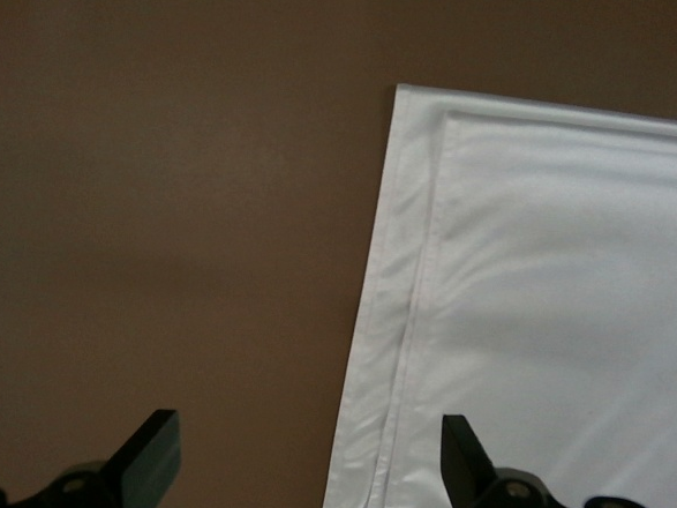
The distance between the camera and the spot at pixel [119, 318] comes out to three hundred ninety-nine millimetres.
The distance between the camera and the spot at pixel [224, 460] comes out to four hundred eleven millimetres.
The distance between the camera and the spot at pixel [422, 208] comes out to three hundred sixty-four millimetres.
The distance between the camera and the spot at pixel [4, 453] comes out to four hundred twenty-seven millimetres.
